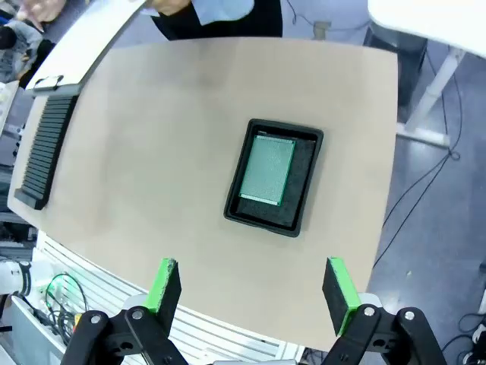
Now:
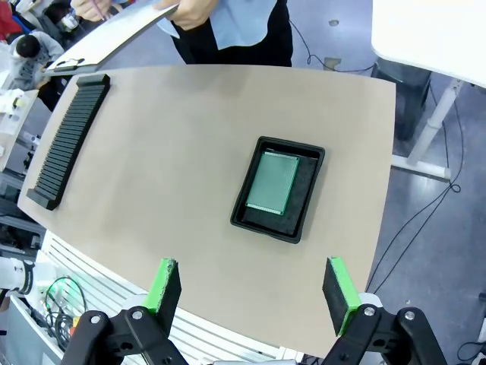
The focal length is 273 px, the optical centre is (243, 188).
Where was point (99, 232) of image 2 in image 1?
[89, 230]
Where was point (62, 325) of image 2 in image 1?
[65, 322]
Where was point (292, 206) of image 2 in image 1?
[290, 195]
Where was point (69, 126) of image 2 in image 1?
[49, 119]
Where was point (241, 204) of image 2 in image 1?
[235, 196]
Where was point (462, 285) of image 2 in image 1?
[463, 255]
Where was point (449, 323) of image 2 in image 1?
[450, 293]
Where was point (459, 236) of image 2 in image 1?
[458, 206]
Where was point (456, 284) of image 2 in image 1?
[456, 254]
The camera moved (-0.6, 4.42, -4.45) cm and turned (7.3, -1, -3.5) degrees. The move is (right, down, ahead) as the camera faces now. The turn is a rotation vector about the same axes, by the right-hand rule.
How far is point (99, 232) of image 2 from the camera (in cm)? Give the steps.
Same point in image 1: (89, 230)
Lens distortion: too large to triangulate
Depth ≈ 64.5 cm
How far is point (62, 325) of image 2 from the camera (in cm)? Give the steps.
Same point in image 1: (65, 322)
Lens distortion: too large to triangulate
Depth ≈ 75.3 cm
